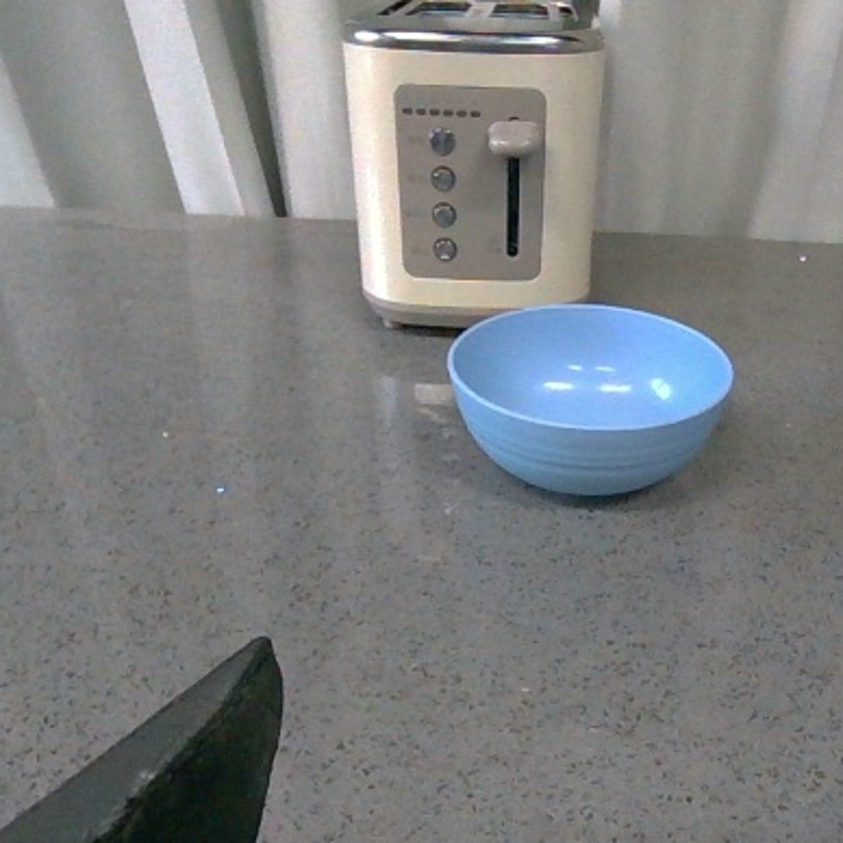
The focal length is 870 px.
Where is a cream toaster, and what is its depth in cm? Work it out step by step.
Pixel: (476, 164)
Endpoints: (353, 161), (596, 161)
Size in pixels = 596 - 353 = 243 px
Actual size ≈ 14.3 cm
Distance = focal length × actual size / size in pixels = 870 × 14.3 / 243 = 51.2 cm
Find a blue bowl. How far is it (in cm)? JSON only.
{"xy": [589, 398], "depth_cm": 47.7}
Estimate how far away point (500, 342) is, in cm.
45.4
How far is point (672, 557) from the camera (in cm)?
37.7
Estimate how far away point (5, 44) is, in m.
0.714
